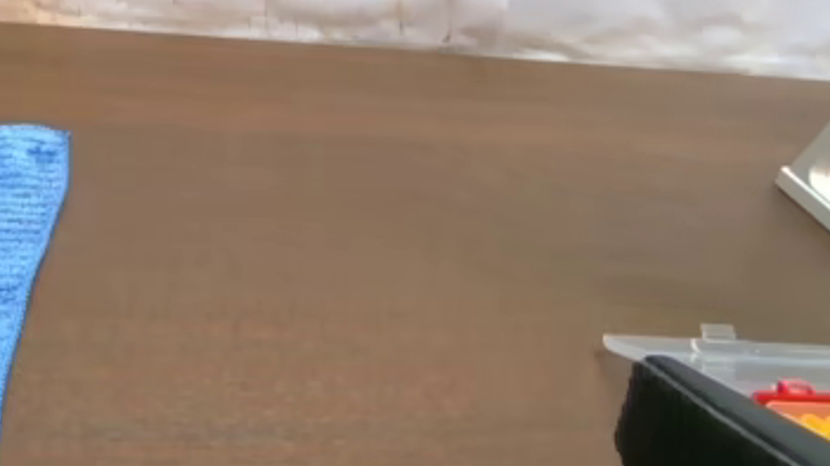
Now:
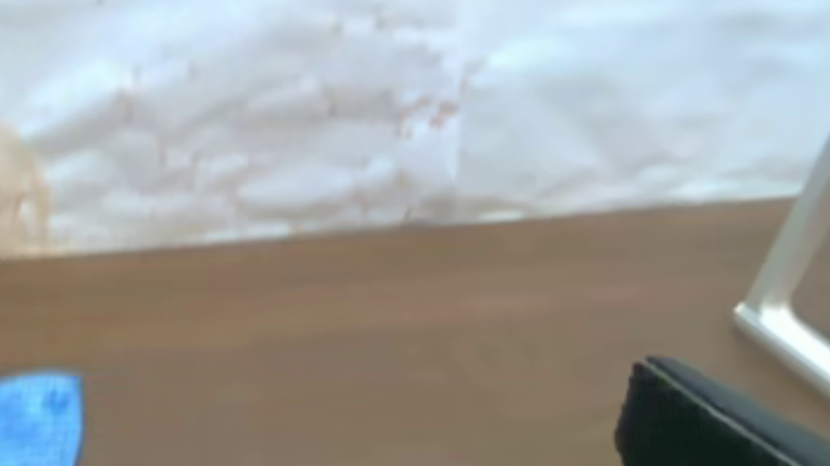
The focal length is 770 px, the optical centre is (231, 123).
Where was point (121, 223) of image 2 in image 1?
[140, 2]
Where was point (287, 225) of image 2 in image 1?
[317, 31]
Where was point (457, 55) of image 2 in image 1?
out of view
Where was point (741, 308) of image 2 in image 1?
[787, 170]
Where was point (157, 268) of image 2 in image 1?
[173, 52]
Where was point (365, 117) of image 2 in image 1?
out of view
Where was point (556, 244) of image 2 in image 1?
[599, 91]
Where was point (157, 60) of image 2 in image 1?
out of view
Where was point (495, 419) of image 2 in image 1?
[518, 237]
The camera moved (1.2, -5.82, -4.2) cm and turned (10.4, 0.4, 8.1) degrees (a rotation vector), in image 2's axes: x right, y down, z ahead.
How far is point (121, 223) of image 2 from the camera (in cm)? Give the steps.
In image 1: (140, 2)
Lens distortion: small
Without the rotation = (140, 2) rotated by (-10.4, -0.4, -8.1) degrees = (129, 156)
Disparity in y = 156 - 223 = -67 px
Pixels from centre = 156 - 123 = 33 px
Depth = (focal length * move down - pixels from centre * move ahead) / disparity = (770 * (-5.82) - 33 * (-4.2)) / (-67) = (-4481.4 - (-138.6)) / (-67) = -4342.8 / (-67) = 64.8 cm
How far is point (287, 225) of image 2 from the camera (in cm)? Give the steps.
In image 1: (317, 31)
Lens distortion: small
Without the rotation = (317, 31) rotated by (-10.4, -0.4, -8.1) degrees = (307, 160)
Disparity in y = 160 - 225 = -65 px
Pixels from centre = 160 - 123 = 37 px
Depth = (focal length * move down - pixels from centre * move ahead) / disparity = (770 * (-5.82) - 37 * (-4.2)) / (-65) = (-4481.4 - (-155.4)) / (-65) = -4326 / (-65) = 66.6 cm
